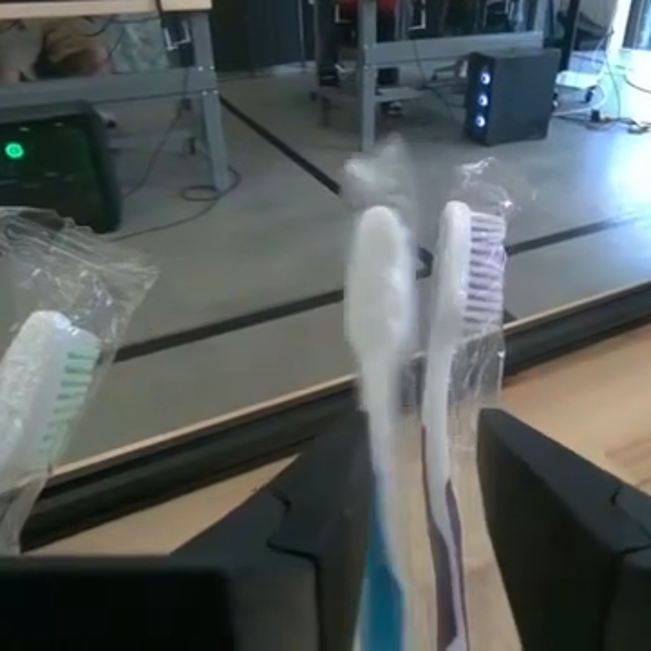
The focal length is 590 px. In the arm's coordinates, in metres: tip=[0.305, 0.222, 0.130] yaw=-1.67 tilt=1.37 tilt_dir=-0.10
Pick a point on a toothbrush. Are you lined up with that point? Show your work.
Toothbrush: pixel (33, 398)
Where the gripper would land, going straight down: (412, 605)
Offset right in the picture: about -0.066 m
Offset up in the picture: about -0.009 m, ignoring height (the point only appears above the landing spot because of the viewpoint)
Picture right, in the arm's axes = (cos(yaw), sin(yaw)) = (cos(-1.67), sin(-1.67)) = (-0.099, -0.995)
Picture up, in the arm's axes = (-sin(yaw), cos(yaw)) = (0.995, -0.099)
Move = offset right * picture right + offset up * picture up = -0.066 * (-0.099, -0.995) + (-0.009) * (0.995, -0.099) = (-0.002, 0.067) m
New position = tip + move = (0.305, 0.222) + (-0.002, 0.067) = (0.303, 0.289) m
Distance to move = sqrt((-0.002)^2 + 0.067^2) = 0.067 m
Lined up (within 0.02 m)? 0.067 >= 0.02, so no
